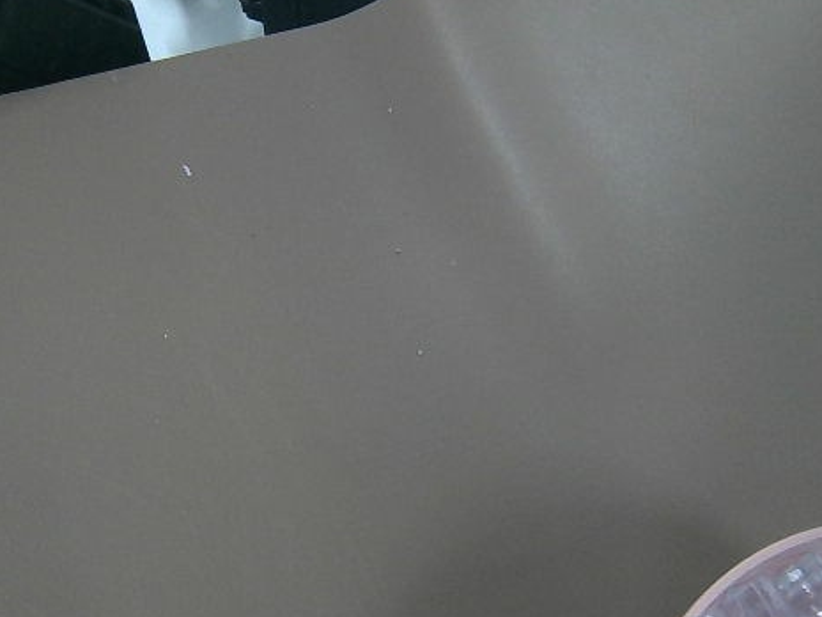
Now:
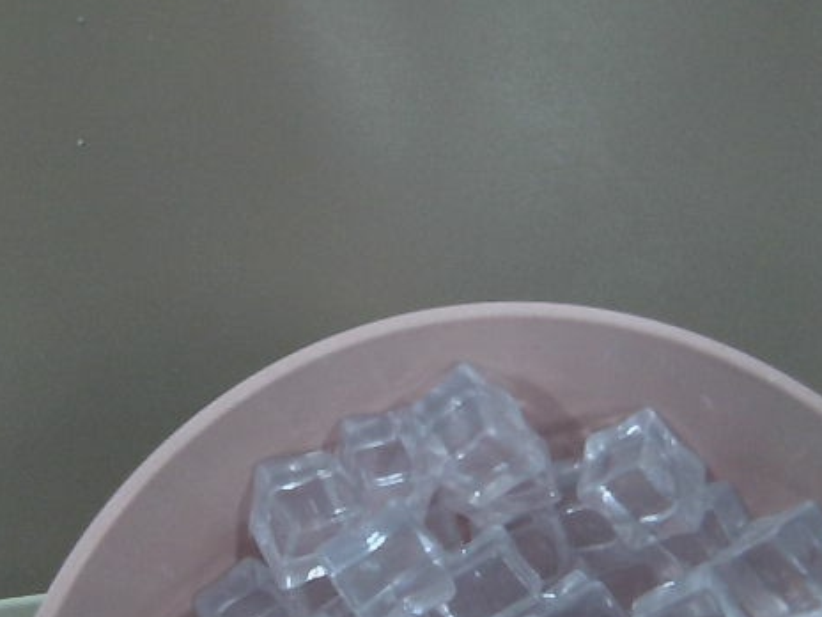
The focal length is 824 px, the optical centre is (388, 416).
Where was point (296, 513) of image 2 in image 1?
out of view
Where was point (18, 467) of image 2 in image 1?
[434, 609]
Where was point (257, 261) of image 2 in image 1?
[571, 442]
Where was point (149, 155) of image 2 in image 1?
[478, 362]
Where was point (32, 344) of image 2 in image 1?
[424, 516]
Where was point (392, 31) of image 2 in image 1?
[636, 249]
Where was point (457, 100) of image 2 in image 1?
[694, 303]
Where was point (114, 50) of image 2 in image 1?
[435, 278]
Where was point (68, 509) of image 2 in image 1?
out of view
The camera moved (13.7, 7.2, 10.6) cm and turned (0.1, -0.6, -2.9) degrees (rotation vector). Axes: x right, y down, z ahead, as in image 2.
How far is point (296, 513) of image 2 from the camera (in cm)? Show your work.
Same point in image 1: out of view, so can't triangulate
Estimated depth: about 19.2 cm
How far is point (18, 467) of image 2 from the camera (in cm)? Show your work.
Same point in image 1: (434, 609)
Lens distortion: small
Without the rotation = (434, 609) rotated by (-0.1, 0.6, 2.9) degrees = (433, 613)
Disparity in x = 433 - 18 = 415 px
Pixels from centre = 433 - 388 = 45 px
Depth = (focal length * move right - pixels from centre * move ahead) / disparity = (824 * 13.7 - 45 * 10.6) / 415 = (11288.8 - 477) / 415 = 10811.8 / 415 = 26.1 cm
